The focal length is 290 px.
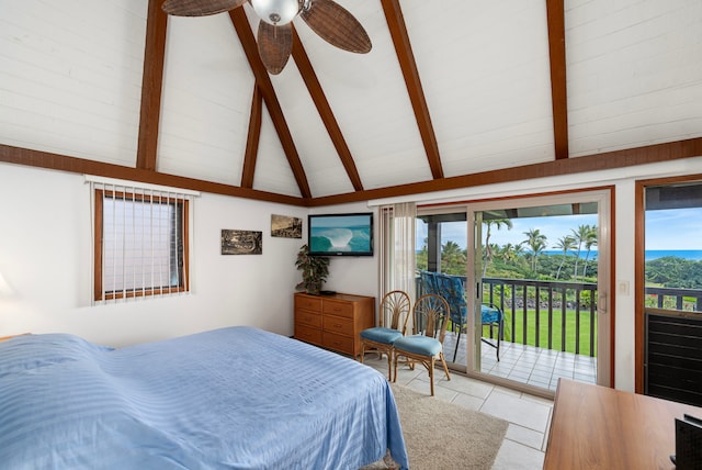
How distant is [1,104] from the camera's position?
2.29 m

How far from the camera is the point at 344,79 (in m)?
3.16

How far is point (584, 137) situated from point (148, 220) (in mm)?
4401

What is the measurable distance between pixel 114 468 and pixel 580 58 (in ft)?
11.7

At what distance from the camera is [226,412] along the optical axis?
1.38 metres

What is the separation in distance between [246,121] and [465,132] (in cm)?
265

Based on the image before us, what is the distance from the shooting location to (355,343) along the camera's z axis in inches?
148

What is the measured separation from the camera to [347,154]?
3871 mm

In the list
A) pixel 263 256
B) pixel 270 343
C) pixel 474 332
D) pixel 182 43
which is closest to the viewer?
pixel 270 343

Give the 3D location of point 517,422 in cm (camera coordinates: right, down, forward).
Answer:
(141, 159, 246)

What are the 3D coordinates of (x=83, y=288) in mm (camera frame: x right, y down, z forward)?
(-2536, 505, 2740)

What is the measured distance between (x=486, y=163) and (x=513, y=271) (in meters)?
1.27

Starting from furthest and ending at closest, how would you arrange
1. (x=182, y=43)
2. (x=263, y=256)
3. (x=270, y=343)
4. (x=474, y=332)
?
1. (x=263, y=256)
2. (x=474, y=332)
3. (x=182, y=43)
4. (x=270, y=343)

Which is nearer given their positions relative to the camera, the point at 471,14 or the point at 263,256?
the point at 471,14

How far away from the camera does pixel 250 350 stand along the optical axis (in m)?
2.16

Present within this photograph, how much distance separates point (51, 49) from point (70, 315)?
227cm

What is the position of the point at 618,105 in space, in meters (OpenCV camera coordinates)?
(2.16, -1.04, 2.33)

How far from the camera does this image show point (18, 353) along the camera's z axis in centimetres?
144

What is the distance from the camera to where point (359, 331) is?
3.83 m

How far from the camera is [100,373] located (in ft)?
4.41

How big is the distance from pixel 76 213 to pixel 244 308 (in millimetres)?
2087

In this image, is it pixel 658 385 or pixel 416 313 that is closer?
pixel 658 385

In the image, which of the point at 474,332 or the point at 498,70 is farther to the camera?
the point at 474,332
